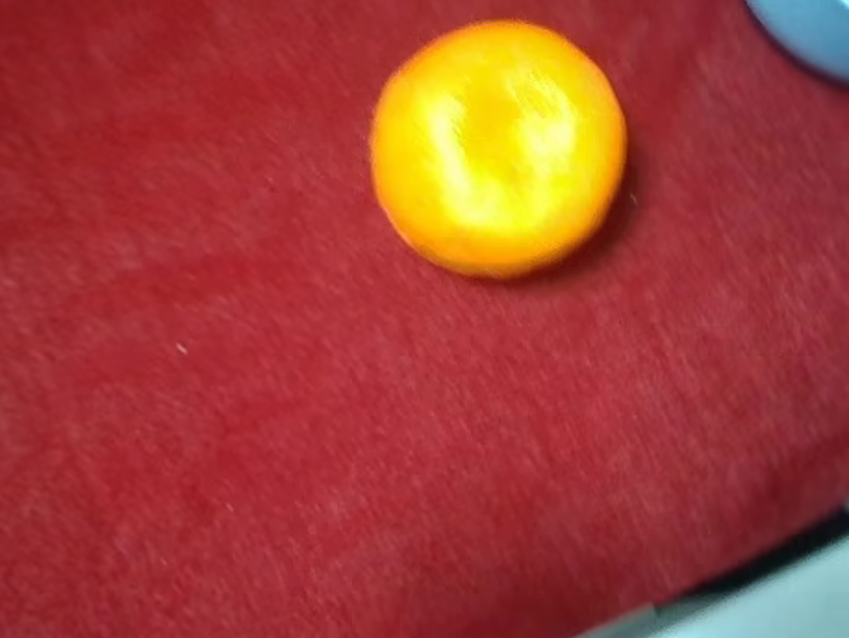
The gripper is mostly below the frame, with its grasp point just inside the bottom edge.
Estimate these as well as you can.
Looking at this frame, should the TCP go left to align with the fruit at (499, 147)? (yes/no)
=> no
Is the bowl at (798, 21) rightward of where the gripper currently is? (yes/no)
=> yes
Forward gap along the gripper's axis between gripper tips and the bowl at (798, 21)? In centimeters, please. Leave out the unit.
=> 25.6
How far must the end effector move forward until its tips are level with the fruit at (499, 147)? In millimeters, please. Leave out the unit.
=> 201
